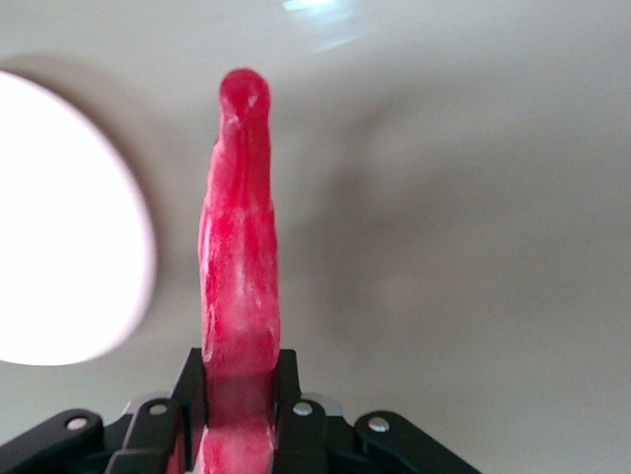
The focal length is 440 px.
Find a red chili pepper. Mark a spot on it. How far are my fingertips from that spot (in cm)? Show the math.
Where the fingertips would meet: at (240, 375), depth ~ 16.4 cm
Red chili pepper: at (238, 247), depth ~ 12.7 cm
Forward = object depth - fingertip depth = 12.7 - 16.4 = -3.7 cm
Right of the fingertips ~ 0.2 cm
Down from the fingertips ~ -5.1 cm
Total distance = sqrt(forward**2 + right**2 + down**2) = sqrt((-3.7)**2 + 0.2**2 + (-5.1)**2) = 6.3 cm
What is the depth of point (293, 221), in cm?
26.2
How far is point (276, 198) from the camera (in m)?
0.259
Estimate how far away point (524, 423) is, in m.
0.281
